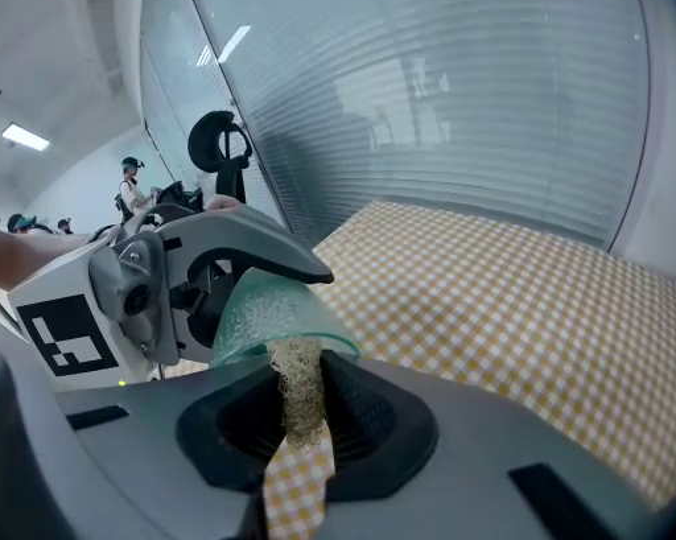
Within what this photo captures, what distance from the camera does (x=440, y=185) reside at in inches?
15.79

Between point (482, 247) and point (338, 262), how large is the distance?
0.812 feet

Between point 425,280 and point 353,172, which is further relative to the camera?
point 353,172

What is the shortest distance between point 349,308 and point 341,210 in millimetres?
470

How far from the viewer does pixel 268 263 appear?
0.111 metres

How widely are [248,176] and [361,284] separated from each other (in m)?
0.903

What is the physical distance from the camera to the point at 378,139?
0.412 m

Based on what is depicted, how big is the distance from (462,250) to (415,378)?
301mm

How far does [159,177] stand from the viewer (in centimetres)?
249.8

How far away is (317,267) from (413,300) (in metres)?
0.191

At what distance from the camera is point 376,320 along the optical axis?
0.260 m

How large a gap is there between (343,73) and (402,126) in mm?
180

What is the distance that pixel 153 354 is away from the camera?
4.07 inches

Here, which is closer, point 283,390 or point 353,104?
point 283,390

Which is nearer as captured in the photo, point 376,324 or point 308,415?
point 308,415

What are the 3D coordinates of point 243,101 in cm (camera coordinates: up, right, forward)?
(64.2, -34.1, 55.3)

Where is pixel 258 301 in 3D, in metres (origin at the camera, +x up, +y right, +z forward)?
(-0.018, -0.044, 0.105)

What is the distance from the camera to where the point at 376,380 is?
0.073 meters

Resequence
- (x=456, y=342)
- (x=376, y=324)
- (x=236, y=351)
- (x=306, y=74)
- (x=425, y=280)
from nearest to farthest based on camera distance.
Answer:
(x=236, y=351) < (x=456, y=342) < (x=376, y=324) < (x=425, y=280) < (x=306, y=74)

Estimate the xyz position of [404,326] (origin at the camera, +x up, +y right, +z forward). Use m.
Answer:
(-0.070, 0.083, 0.243)

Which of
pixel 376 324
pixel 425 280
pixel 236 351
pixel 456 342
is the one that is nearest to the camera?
pixel 236 351

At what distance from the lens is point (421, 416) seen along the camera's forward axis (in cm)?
5.2

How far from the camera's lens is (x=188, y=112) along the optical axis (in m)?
0.838
